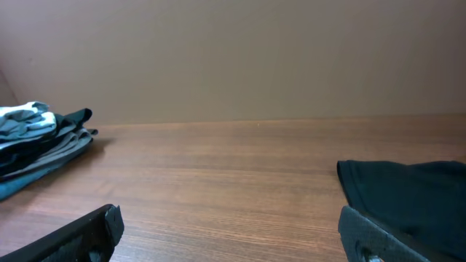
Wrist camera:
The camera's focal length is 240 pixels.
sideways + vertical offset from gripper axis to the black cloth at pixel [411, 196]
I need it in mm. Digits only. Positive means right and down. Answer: 242, 140
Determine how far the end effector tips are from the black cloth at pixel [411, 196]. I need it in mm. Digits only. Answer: 332
